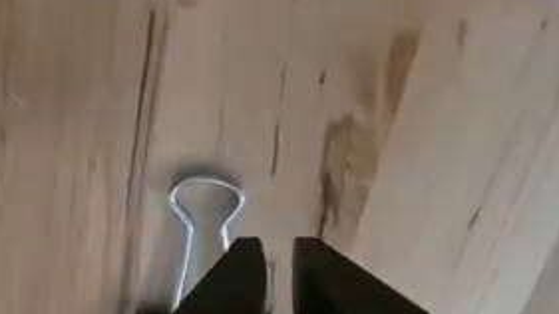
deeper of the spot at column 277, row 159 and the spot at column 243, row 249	The spot at column 277, row 159.
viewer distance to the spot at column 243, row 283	8.6 cm.
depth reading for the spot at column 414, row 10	12.8 cm.
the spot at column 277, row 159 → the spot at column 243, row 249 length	4.1 cm.
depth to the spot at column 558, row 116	14.0 cm.
